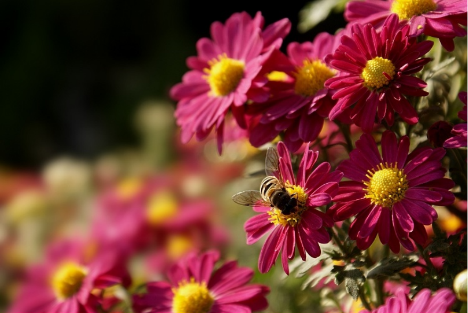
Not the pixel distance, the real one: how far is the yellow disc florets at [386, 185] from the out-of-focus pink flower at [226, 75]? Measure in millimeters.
About 79 millimeters.
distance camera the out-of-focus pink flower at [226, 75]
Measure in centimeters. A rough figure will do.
Maybe 34 centimeters.
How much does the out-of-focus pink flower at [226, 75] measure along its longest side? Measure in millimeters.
Approximately 51 millimeters.
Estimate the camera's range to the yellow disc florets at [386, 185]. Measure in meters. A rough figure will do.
Maybe 0.29 meters.
